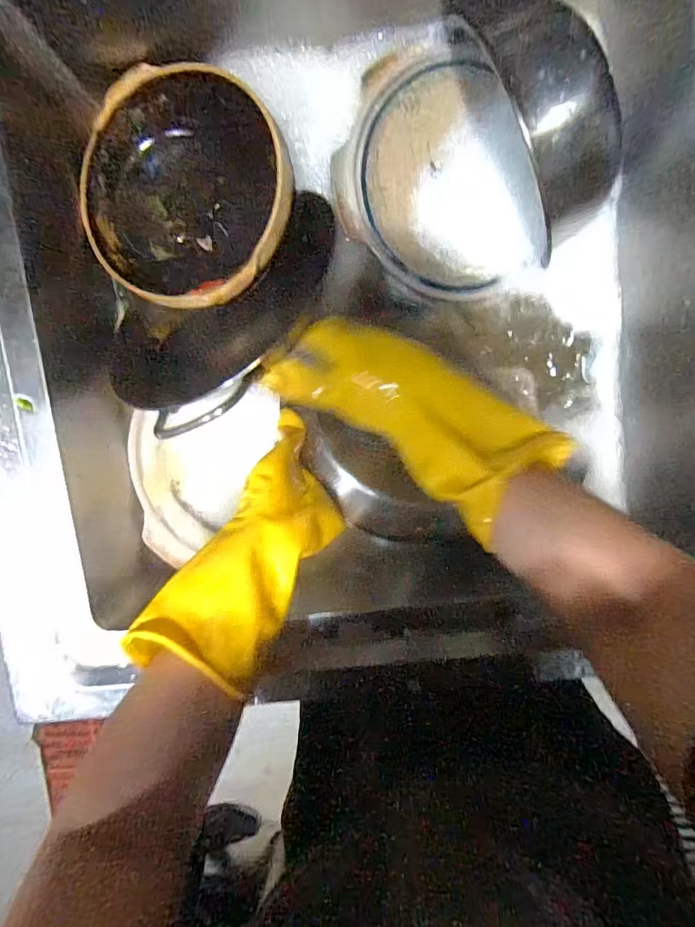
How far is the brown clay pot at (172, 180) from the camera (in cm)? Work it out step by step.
Opposite edges: (186, 62), (186, 311)
Actual size ≈ 23.9 cm
Size in pixels = 311 - 62 = 249 px
Focal length ≈ 450 px
Depth = focal length × actual size / size in pixels = 450 × 23.9 / 249 = 43.2 cm
